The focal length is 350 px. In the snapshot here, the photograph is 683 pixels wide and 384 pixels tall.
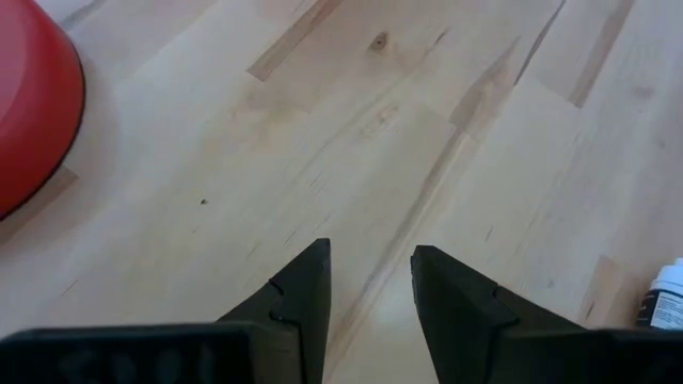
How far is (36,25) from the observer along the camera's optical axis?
16.0 cm

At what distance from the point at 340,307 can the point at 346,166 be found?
0.07m

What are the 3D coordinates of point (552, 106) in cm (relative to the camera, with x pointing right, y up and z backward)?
(13.0, 5.6, -21.4)

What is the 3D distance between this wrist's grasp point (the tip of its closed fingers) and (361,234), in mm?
64

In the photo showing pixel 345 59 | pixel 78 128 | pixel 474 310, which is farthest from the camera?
pixel 345 59

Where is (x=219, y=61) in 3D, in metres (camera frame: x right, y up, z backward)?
(-0.070, 0.075, -0.192)

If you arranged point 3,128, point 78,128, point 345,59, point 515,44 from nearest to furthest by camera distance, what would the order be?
point 3,128 < point 78,128 < point 345,59 < point 515,44

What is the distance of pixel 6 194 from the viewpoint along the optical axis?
0.15 m

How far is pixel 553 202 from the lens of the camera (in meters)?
0.19

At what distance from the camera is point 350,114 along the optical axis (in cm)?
19.3

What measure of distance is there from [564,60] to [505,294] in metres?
0.22

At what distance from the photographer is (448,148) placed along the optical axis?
7.68 inches

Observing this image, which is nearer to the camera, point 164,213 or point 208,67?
point 164,213

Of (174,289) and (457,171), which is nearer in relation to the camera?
(174,289)

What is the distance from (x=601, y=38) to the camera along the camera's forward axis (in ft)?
0.78

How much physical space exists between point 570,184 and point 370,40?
0.15 meters

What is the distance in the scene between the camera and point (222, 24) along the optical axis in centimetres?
19.9

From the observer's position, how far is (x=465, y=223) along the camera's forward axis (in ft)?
0.60

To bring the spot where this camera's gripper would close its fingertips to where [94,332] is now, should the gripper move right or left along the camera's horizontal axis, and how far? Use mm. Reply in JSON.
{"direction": "left", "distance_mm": 35}

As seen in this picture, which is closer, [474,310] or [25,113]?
[474,310]

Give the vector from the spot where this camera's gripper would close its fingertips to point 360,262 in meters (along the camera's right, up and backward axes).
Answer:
(-0.002, -0.014, -0.059)

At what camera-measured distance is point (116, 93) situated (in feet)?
0.58

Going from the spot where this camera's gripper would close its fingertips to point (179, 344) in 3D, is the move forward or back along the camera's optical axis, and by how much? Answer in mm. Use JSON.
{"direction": "back", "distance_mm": 75}

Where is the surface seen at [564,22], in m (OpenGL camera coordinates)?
(0.153, 0.120, -0.238)

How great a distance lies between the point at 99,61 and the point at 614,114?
1.004 feet

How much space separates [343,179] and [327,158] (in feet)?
0.05

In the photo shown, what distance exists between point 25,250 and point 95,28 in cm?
12.2
